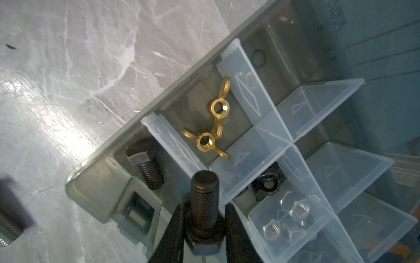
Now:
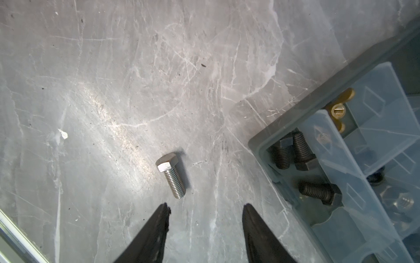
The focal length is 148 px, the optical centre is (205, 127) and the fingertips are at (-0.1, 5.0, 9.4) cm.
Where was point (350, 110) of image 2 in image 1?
[241, 105]
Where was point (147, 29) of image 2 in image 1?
out of view
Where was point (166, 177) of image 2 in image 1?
out of view
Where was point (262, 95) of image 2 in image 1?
[121, 91]
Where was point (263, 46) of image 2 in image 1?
[108, 16]
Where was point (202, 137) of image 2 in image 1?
[36, 155]
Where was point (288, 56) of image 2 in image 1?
[151, 33]
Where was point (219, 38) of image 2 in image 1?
[30, 2]
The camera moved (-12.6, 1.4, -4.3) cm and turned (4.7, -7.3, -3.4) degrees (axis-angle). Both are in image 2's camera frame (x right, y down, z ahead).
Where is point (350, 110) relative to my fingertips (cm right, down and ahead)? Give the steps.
Same point in image 1: (241, 105)
Lens distortion: small
Without the rotation = (241, 105) rotated by (-4.7, 7.3, 3.4) degrees = (262, 119)
Disparity in x = 262 - 350 = -88 px
Pixels from centre = 262 - 205 = 57 px
Depth = (focal length * move right - pixels from centre * move ahead) / disparity = (148 * (-12.6) - 57 * (-4.3)) / (-88) = (-1864.8 - (-245.1)) / (-88) = -1619.7 / (-88) = 18.4 cm
Right of the camera = (x - centre x) * depth / focal length = (350 - 205) * 18.4 / 148 = 18.0 cm
Down from the camera = (y - centre y) * depth / focal length = (110 - 127) * 18.4 / 148 = -2.1 cm
Offset = (right, down, depth) - fingertips = (18.0, -2.1, 18.4) - (-0.1, 5.0, 9.4) = (18.1, -7.1, 9.0) cm
Between the fingers? no
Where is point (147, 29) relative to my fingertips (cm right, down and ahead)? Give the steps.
Same point in image 1: out of view, so can't triangulate
Depth by eye ≈ 17.0 cm
Right of the camera ≈ -6.7 cm
Down from the camera ≈ -10.6 cm
Offset = (right, down, depth) - fingertips = (-6.7, -10.6, 17.0) - (-0.1, 5.0, 9.4) = (-6.6, -15.6, 7.6) cm
Between the fingers? no
